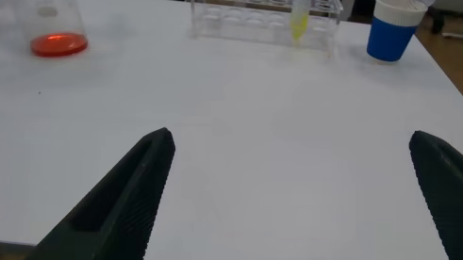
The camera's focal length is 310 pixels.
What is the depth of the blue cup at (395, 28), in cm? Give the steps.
True span ≈ 6.2 cm
Edges: (372, 24), (413, 32)
Span in pixels = √((413 − 372)² + (32 − 24)²) = 42 px
Distance = focal length × true span / span in pixels = 310 × 6.2 / 42 = 45.8 cm
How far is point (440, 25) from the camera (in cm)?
272.1
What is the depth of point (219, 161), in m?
0.31
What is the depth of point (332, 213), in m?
0.28
